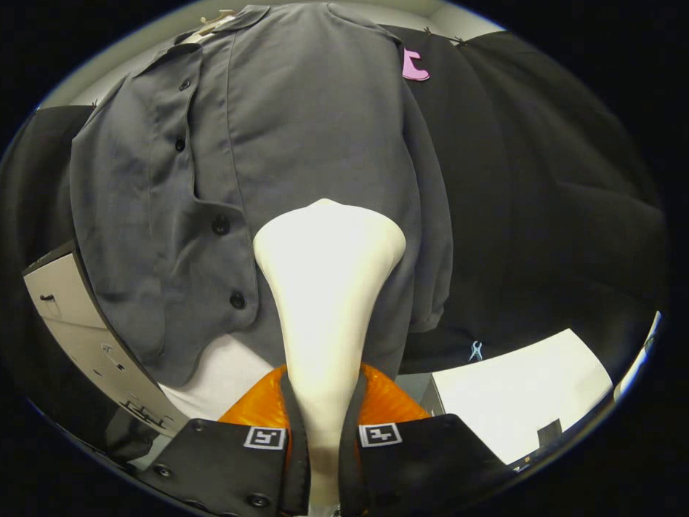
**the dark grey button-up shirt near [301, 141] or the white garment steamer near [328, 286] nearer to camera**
white garment steamer

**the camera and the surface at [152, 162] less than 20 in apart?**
yes

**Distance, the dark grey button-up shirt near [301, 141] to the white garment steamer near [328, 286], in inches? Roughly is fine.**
6

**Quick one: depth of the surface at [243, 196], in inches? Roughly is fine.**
7

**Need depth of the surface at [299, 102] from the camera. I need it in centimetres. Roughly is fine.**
17

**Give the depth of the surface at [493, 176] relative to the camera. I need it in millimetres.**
807

